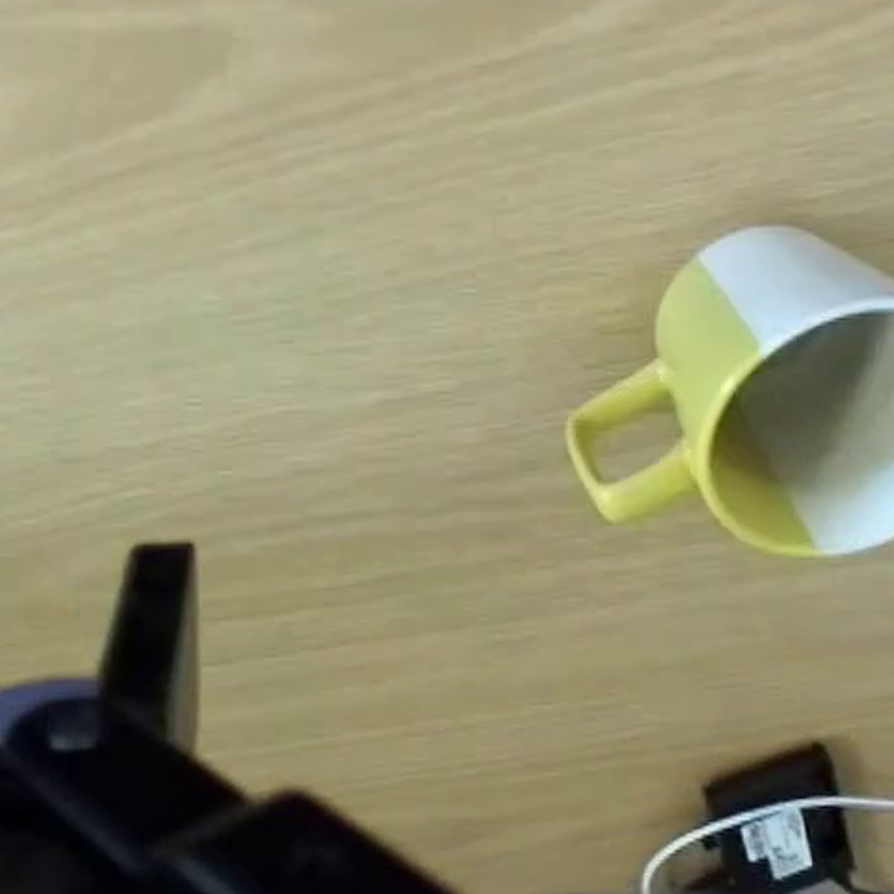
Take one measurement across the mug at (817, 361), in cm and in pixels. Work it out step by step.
Real span ≈ 9.7 cm
Endpoints: (728, 527), (869, 267)
Span in the image = √((869 - 728)² + (527 - 267)²) = 296 px
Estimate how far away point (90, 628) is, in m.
0.60
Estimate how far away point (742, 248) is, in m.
0.50
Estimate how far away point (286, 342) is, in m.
0.54
